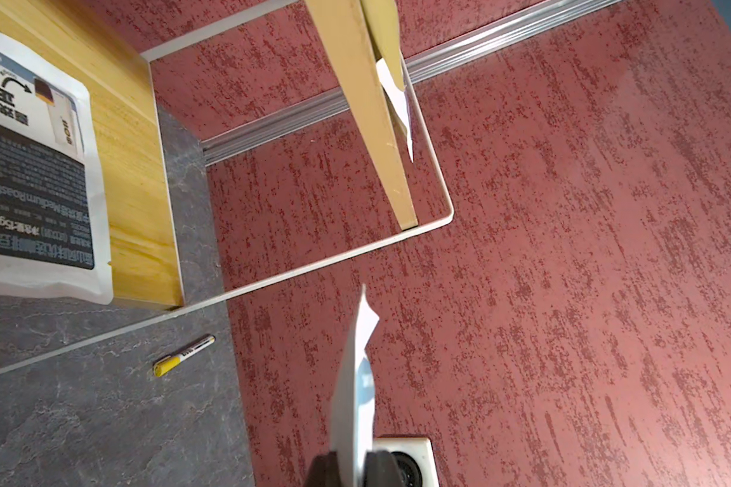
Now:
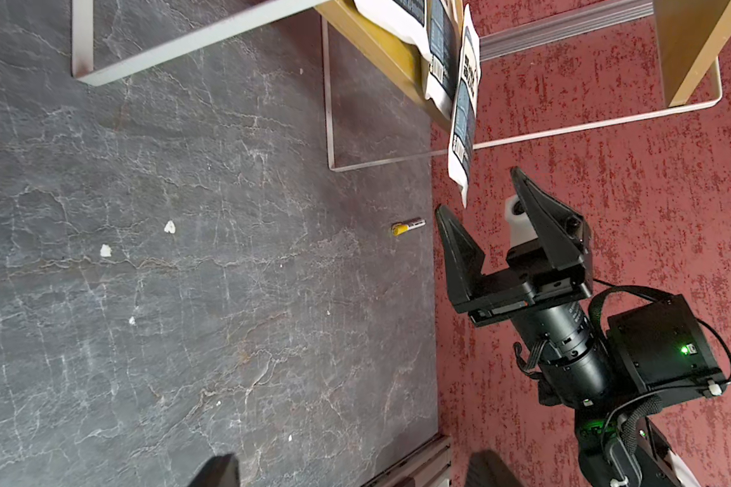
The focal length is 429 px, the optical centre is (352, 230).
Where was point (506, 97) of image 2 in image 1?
[293, 178]
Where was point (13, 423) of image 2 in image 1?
out of view
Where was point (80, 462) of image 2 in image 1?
out of view
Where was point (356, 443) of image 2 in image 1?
out of view
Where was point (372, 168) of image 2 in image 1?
hidden
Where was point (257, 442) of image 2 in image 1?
out of view
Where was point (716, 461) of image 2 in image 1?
out of view
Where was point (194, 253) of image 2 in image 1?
out of view
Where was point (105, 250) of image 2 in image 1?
out of view
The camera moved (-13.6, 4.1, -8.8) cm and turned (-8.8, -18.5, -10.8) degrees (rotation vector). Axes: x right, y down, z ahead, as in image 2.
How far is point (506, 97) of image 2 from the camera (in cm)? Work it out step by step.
Same point in image 1: (293, 178)
Lens distortion: small, but non-square pixels can throw off triangulation
Depth ≈ 87.9 cm
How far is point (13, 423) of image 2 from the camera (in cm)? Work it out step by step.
Same point in image 1: out of view, so can't triangulate
Depth ≈ 20.7 cm
